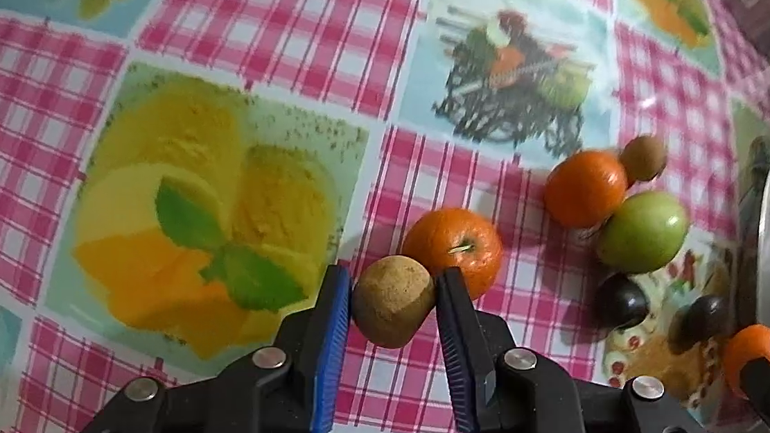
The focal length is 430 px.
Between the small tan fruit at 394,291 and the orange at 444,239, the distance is 4 cm.
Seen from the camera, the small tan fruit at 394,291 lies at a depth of 11 cm.
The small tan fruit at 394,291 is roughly 2 cm across.
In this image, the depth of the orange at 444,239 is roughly 14 cm.
